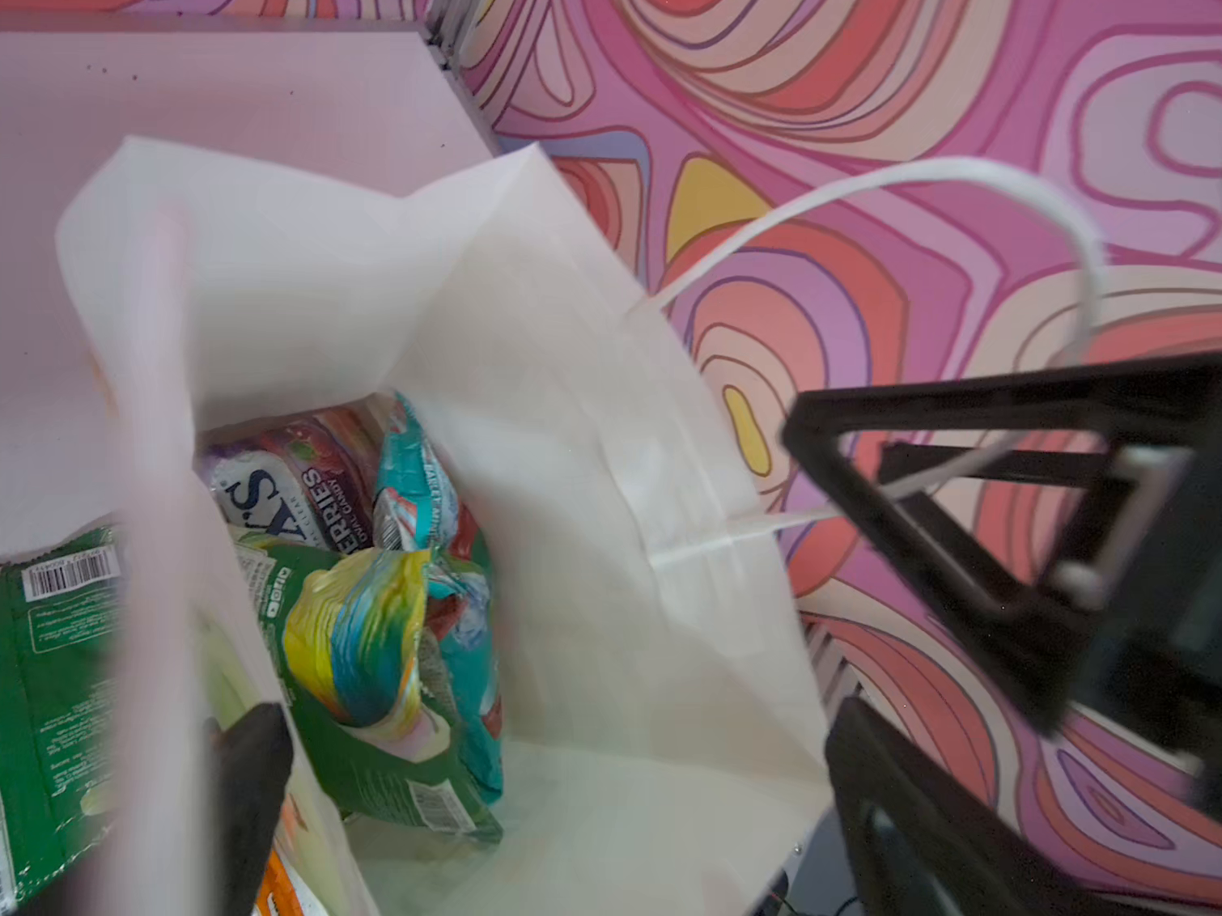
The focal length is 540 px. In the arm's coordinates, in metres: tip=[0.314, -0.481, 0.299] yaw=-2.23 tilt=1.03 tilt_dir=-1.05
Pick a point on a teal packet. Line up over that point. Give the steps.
Teal packet: at (417, 489)
Where the gripper would land: (360, 729)
Error right in the picture ≈ 0.021 m
Error up in the picture ≈ 0.094 m
Picture right, in the arm's axes = (cos(yaw), sin(yaw)) = (cos(-2.23), sin(-2.23)) = (-0.612, -0.790)
Picture up, in the arm's axes = (-sin(yaw), cos(yaw)) = (0.790, -0.612)
Move = error right · picture right + error up · picture up = 0.021 · (-0.612, -0.790) + 0.094 · (0.790, -0.612) = (0.061, -0.074) m
Target = tip + move = (0.314, -0.481) + (0.061, -0.074) = (0.375, -0.555) m
Length of the move = √(0.061² + (-0.074)²) = 0.096 m
Lined up before moving (within 0.02 m)? 0.096 ≥ 0.02, so no
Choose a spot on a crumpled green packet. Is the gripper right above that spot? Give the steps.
Crumpled green packet: at (375, 673)
Where the gripper would land: (360, 729)
Error right in the picture ≈ -0.002 m
Error up in the picture ≈ 0.016 m
Picture right, in the arm's axes = (cos(yaw), sin(yaw)) = (cos(-2.23), sin(-2.23)) = (-0.612, -0.790)
Picture up, in the arm's axes = (-sin(yaw), cos(yaw)) = (0.790, -0.612)
Move = error right · picture right + error up · picture up = -0.002 · (-0.612, -0.790) + 0.016 · (0.790, -0.612) = (0.014, -0.008) m
Target = tip + move = (0.314, -0.481) + (0.014, -0.008) = (0.328, -0.489) m
Length of the move = √(0.014² + (-0.008)²) = 0.016 m
Lined up (within 0.02 m)? 0.016 < 0.02, so yes
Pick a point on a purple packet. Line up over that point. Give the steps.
Purple packet: at (290, 489)
Where the gripper would land: (360, 729)
Error right in the picture ≈ -0.030 m
Error up in the picture ≈ 0.097 m
Picture right, in the arm's axes = (cos(yaw), sin(yaw)) = (cos(-2.23), sin(-2.23)) = (-0.612, -0.790)
Picture up, in the arm's axes = (-sin(yaw), cos(yaw)) = (0.790, -0.612)
Move = error right · picture right + error up · picture up = -0.030 · (-0.612, -0.790) + 0.097 · (0.790, -0.612) = (0.095, -0.036) m
Target = tip + move = (0.314, -0.481) + (0.095, -0.036) = (0.409, -0.517) m
Length of the move = √(0.095² + (-0.036)²) = 0.102 m
Lined up before moving (within 0.02 m)? 0.102 ≥ 0.02, so no
